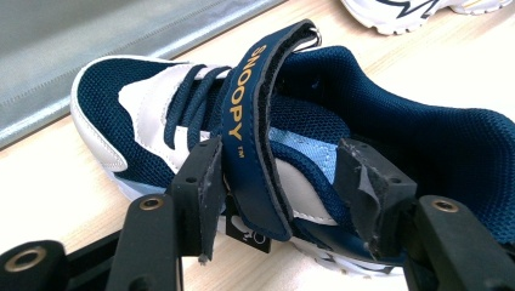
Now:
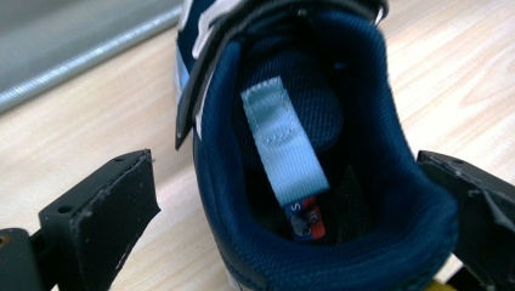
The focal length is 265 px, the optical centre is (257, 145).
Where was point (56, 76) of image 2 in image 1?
[49, 114]
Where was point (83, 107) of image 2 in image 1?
[79, 146]
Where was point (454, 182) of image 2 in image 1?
on the gripper
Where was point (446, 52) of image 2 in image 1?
[432, 94]
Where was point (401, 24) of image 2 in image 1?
[392, 65]
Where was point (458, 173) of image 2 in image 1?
on the gripper
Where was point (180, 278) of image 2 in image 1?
out of view
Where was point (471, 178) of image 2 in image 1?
on the gripper
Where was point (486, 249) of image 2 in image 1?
on the gripper
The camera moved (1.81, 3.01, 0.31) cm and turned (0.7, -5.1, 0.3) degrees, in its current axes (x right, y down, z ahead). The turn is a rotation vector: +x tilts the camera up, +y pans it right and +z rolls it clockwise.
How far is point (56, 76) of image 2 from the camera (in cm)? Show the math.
Same point in image 1: (49, 114)
Lens distortion: small
Corrected for the turn = (49, 114) rotated by (-0.7, 5.1, -0.3) degrees = (85, 120)
Disparity in y = 120 - 76 = 44 px
Pixels from centre = 120 - 145 = -25 px
Depth = (focal length * move down - pixels from centre * move ahead) / disparity = (265 * 3.01 - (-25) * 0.31) / 44 = (797.65 - (-7.75)) / 44 = 805.4 / 44 = 18.3 cm
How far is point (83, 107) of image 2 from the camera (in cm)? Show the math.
Same point in image 1: (79, 146)
Lens distortion: small
Corrected for the turn = (79, 146) rotated by (-0.7, 5.1, -0.3) degrees = (111, 150)
Disparity in y = 150 - 107 = 43 px
Pixels from centre = 150 - 145 = 5 px
Depth = (focal length * move down - pixels from centre * move ahead) / disparity = (265 * 3.01 - 5 * 0.31) / 43 = (797.65 - 1.55) / 43 = 796.1 / 43 = 18.5 cm
